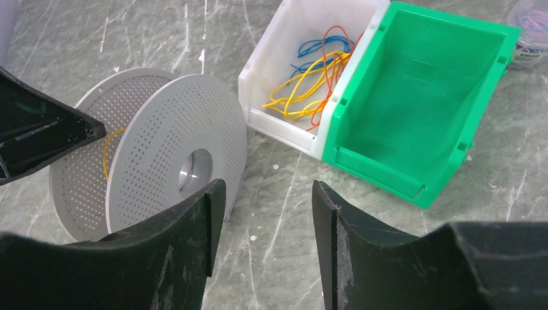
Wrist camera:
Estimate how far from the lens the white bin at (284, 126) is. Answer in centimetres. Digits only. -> 33.2
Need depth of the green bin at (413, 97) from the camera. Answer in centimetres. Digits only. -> 33.8
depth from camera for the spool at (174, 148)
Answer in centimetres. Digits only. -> 24.2
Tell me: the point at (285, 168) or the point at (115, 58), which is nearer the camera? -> point at (285, 168)
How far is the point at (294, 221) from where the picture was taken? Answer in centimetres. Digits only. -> 34.6
